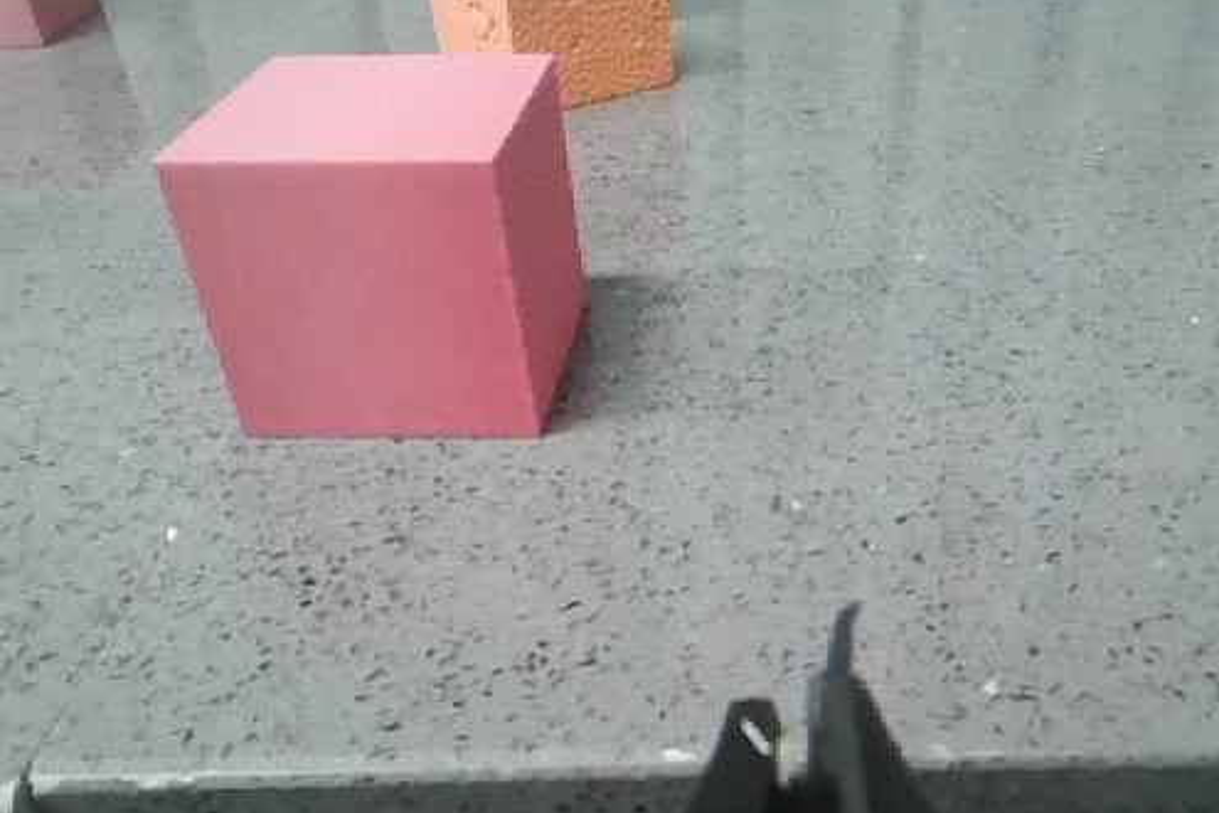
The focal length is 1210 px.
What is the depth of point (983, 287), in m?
0.30
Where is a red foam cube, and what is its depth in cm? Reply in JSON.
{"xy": [370, 203], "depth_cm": 22.1}
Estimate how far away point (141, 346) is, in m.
0.28
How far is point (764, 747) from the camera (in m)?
0.10
